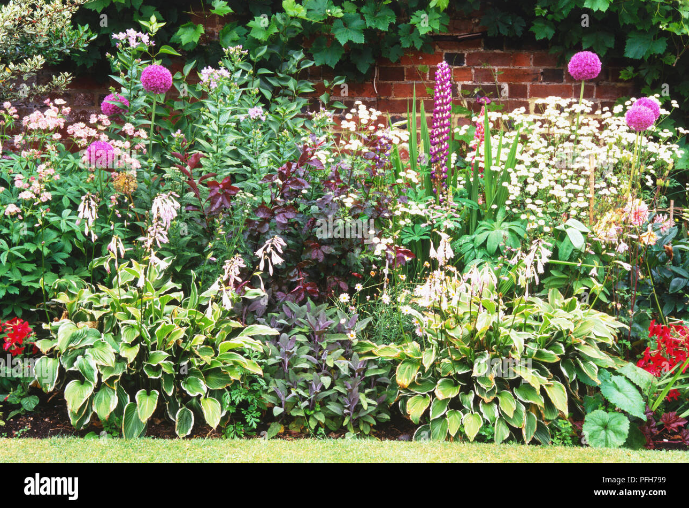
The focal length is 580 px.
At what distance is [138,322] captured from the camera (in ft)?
9.85

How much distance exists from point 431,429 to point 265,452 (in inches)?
34.6

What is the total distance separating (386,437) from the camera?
306 cm

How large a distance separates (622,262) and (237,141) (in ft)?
8.48

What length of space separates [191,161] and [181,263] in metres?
0.62

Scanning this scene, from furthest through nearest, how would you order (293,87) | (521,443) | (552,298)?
(293,87)
(552,298)
(521,443)

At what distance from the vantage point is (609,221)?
11.7ft

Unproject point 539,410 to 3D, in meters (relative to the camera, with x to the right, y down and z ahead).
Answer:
(1.02, 0.82, 3.04)

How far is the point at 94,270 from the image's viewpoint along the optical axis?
3.64 m

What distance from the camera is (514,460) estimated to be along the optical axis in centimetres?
261

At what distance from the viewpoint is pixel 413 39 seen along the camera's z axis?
5090mm

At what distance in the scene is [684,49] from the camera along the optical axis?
16.7ft

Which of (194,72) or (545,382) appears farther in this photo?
(194,72)

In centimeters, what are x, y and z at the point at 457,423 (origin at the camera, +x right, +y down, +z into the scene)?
(56, 85, 291)

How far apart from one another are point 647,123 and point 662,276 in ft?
3.33

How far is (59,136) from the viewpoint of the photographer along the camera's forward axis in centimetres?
368

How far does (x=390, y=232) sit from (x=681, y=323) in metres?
1.88

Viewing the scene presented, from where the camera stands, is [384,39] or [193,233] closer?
[193,233]

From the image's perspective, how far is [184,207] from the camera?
143 inches

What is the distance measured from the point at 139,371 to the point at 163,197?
919 mm

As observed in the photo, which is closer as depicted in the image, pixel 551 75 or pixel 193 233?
pixel 193 233

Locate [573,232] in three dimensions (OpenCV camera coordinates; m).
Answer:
(1.39, -0.13, 3.53)

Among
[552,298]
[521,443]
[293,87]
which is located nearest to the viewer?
[521,443]
